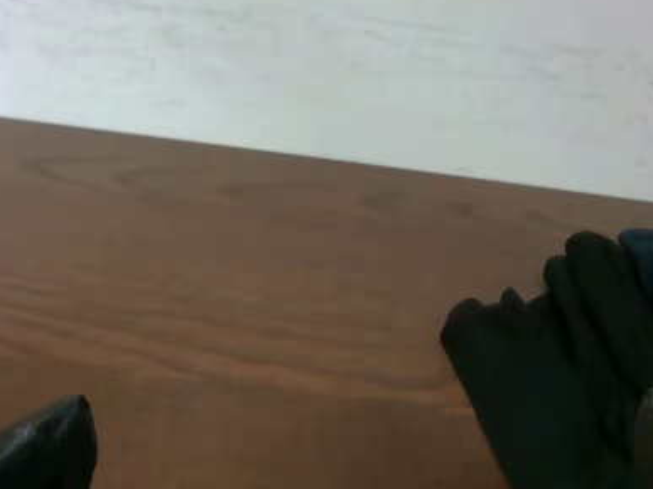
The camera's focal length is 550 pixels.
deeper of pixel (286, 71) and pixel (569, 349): pixel (286, 71)
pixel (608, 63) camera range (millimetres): 505
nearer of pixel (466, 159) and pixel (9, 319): pixel (9, 319)
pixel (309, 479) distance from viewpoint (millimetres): 272
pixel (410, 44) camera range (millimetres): 518
